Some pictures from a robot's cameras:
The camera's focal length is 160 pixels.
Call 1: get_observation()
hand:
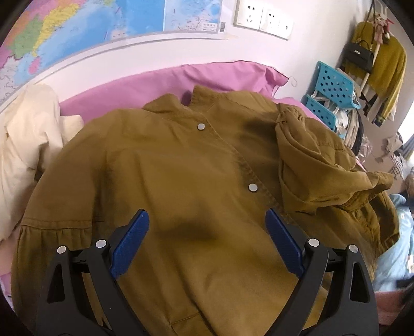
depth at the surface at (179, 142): 22 centimeters
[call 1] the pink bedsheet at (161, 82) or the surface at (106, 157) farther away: The pink bedsheet at (161, 82)
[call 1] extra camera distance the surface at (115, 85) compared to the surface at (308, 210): 8 centimeters
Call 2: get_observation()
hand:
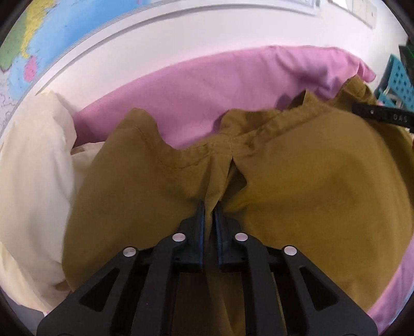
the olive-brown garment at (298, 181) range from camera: 12 centimeters
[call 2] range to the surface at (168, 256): 6 centimeters
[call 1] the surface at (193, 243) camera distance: 14 centimeters
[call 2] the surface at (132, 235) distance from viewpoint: 9 centimeters
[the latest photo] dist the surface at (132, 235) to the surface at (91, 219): 3 centimeters
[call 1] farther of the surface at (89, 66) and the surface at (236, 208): The surface at (89, 66)
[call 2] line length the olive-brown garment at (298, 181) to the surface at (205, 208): 8 centimeters
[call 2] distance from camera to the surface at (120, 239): 9 centimeters
